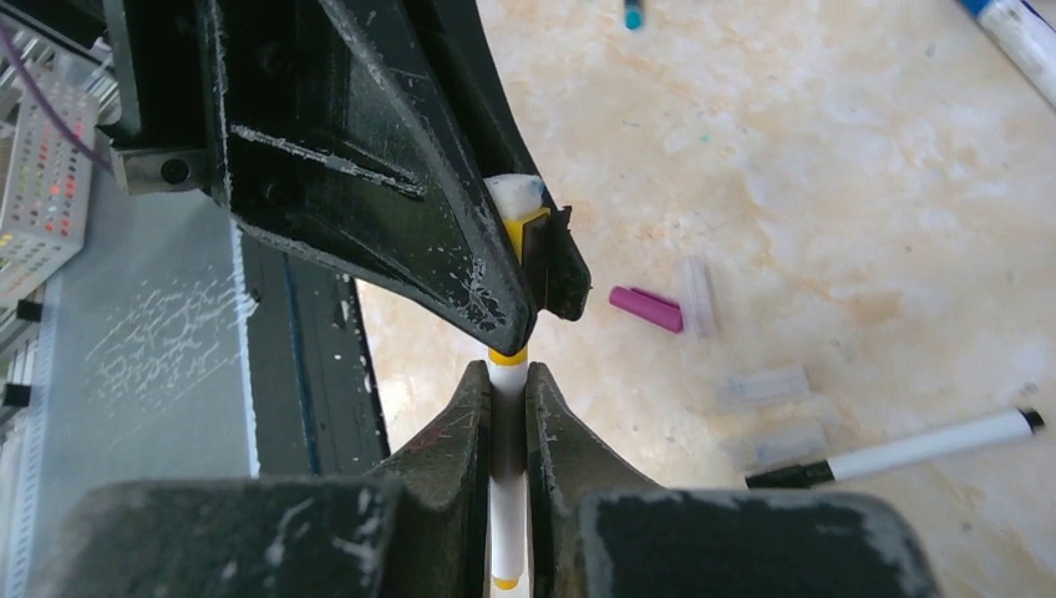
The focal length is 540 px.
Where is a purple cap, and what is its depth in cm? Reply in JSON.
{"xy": [654, 308], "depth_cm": 27.3}
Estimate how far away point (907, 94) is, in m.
0.248
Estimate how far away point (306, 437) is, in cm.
38.3
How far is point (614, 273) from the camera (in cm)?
30.1
